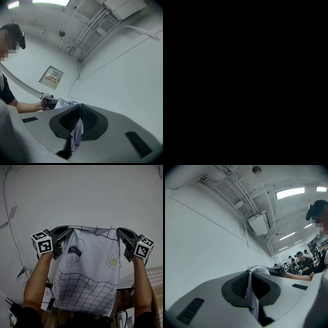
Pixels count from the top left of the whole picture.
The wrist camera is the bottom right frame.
sensor-to-point at (215, 273) distance (centimetres) = 37.1
nearer the camera, the point at (229, 210) or the point at (227, 236) = point at (227, 236)
extra camera distance the point at (242, 212) compared to the point at (203, 264) (centimetres) = 113.6
the point at (211, 254) → the point at (227, 236) length (centimetres) = 40.1
distant one of the point at (290, 252), the point at (211, 254) = point at (290, 252)
